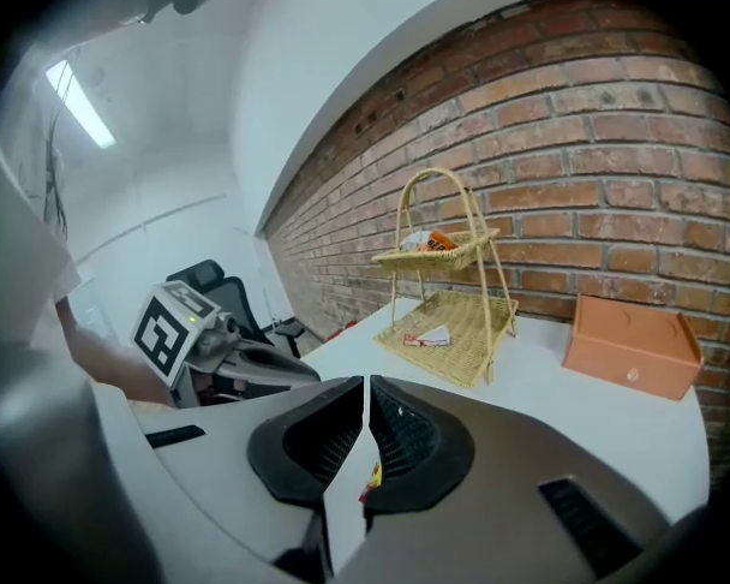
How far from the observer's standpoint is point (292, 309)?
2.666 meters

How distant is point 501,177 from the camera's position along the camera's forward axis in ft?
0.930

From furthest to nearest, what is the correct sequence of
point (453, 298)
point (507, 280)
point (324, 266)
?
point (324, 266) → point (453, 298) → point (507, 280)

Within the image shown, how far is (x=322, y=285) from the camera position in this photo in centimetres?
125.3

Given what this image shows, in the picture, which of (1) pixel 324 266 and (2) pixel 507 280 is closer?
(2) pixel 507 280

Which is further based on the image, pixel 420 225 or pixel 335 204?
pixel 335 204

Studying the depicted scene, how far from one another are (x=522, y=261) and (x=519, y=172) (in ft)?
0.612

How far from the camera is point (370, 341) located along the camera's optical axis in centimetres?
46.2

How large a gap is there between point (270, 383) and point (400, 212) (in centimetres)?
33.3

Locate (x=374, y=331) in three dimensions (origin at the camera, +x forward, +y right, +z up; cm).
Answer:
(50.7, 2.6, -11.1)

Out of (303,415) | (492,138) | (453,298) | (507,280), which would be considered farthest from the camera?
(453,298)

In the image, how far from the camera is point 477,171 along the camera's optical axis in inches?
12.41

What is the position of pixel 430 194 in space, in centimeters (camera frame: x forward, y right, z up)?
(42.6, 17.1, 25.7)

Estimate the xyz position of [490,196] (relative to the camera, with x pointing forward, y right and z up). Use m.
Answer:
(0.319, 0.272, 0.207)

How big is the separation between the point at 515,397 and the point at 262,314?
2.850 metres

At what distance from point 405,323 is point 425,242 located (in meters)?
0.231

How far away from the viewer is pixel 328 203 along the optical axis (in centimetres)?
80.4

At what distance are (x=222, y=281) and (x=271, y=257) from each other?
5.341 ft

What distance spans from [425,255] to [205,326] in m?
0.258

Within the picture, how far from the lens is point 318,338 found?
1.991 meters

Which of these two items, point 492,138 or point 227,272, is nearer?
point 492,138

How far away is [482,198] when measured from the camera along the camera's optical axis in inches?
13.19

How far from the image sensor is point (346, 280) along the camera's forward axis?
954 millimetres
